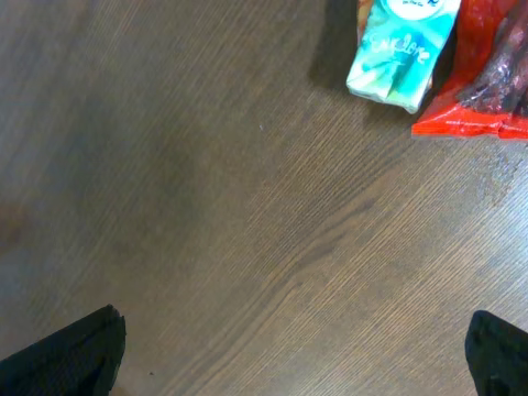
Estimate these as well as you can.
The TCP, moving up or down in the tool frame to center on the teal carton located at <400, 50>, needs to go 62 mm up.
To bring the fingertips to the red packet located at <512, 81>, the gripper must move 135 mm to the right, 45 mm up and 159 mm forward.
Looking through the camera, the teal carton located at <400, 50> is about 234 mm away.
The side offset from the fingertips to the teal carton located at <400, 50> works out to 69 mm to the right.
